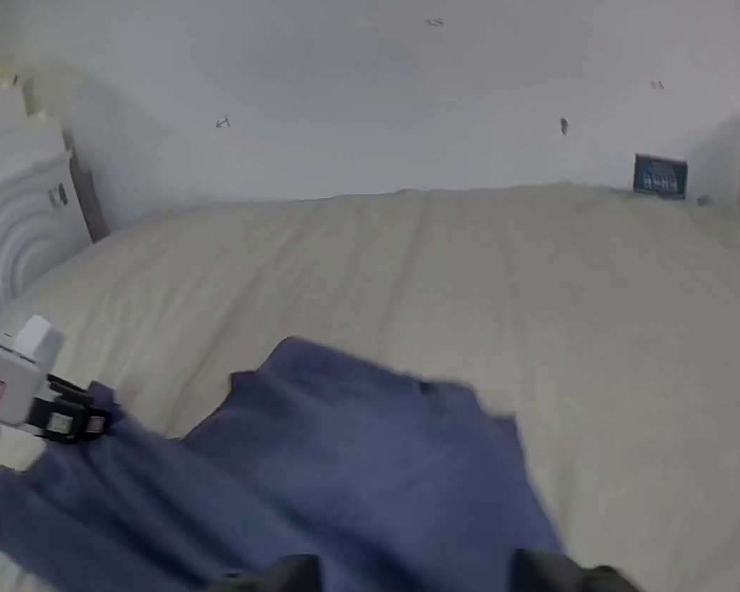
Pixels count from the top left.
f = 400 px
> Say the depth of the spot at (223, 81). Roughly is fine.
43 inches
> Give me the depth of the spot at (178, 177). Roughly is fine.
50 inches
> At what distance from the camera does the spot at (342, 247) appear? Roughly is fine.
27 inches
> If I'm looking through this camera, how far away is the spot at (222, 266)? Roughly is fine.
27 inches
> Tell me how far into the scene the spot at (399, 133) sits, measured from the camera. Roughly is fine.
43 inches
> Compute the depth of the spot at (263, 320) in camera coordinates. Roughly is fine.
19 inches
